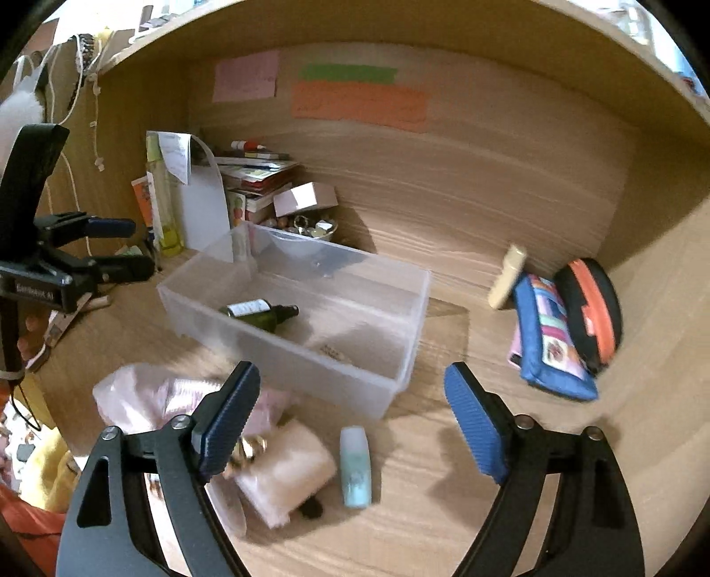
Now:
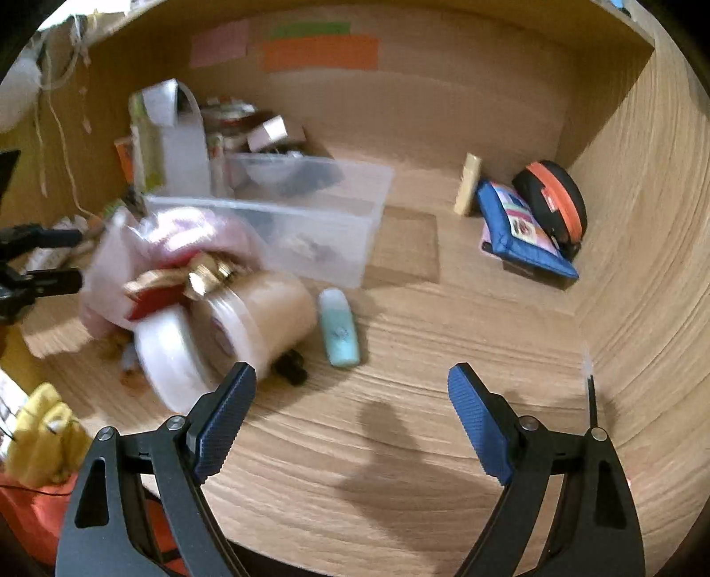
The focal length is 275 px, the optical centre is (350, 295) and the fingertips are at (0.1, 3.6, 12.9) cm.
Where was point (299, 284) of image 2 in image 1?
[321, 448]
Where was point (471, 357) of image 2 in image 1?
[478, 499]
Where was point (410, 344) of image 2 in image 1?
[420, 485]
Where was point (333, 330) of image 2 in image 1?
[350, 475]
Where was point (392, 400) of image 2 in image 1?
[396, 537]
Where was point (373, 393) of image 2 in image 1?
[380, 530]
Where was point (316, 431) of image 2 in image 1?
[326, 557]
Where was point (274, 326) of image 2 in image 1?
[295, 493]
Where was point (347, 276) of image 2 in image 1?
[370, 410]
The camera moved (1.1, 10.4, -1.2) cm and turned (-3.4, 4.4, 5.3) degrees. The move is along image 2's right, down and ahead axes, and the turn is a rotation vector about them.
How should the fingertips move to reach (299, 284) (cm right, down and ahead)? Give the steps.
In image 1: (321, 448)
Lens distortion: too large to triangulate
Depth ≈ 18.2 cm
Right of the camera = (x - centre x) · depth / focal length = (299 - 350) · 18.2 / 275 = -3.4 cm
Down from the camera = (y - centre y) · depth / focal length = (284 - 295) · 18.2 / 275 = -0.7 cm
Offset = (right, down, depth) - fingertips = (-3.4, -0.7, 18.2) - (0.1, 3.6, 12.9) = (-3.5, -4.3, 5.3) cm
If I closed now, would that point be between the fingertips? no
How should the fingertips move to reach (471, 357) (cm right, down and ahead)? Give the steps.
In image 1: (478, 499)
Lens distortion: too large to triangulate
Depth ≈ 20.6 cm
Right of the camera ≈ 10.0 cm
Down from the camera ≈ 5.1 cm
Offset = (right, down, depth) - fingertips = (10.0, 5.1, 20.6) - (0.1, 3.6, 12.9) = (9.9, 1.5, 7.7) cm
If I closed now, would that point be between the fingertips? no
